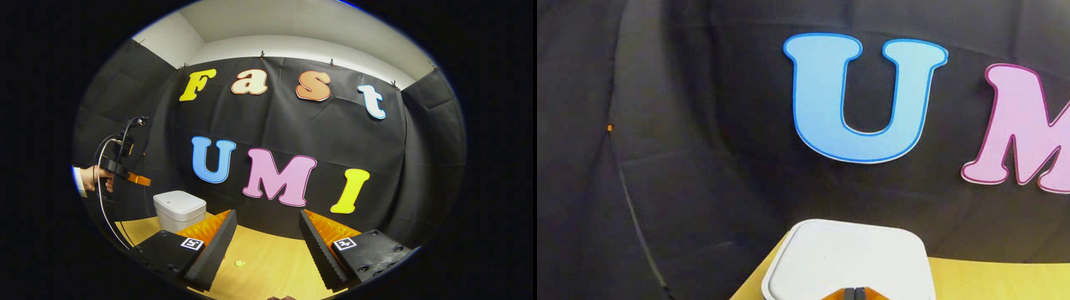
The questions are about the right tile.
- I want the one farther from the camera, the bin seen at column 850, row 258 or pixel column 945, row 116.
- Pixel column 945, row 116.
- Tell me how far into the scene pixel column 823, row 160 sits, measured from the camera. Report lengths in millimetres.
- 636 mm.
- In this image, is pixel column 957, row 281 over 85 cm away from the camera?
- Nope.
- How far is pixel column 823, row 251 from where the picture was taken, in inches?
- 13.9 in.
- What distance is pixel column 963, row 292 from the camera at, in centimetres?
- 51.8 cm.
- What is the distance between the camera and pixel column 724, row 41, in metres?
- 0.581 m.
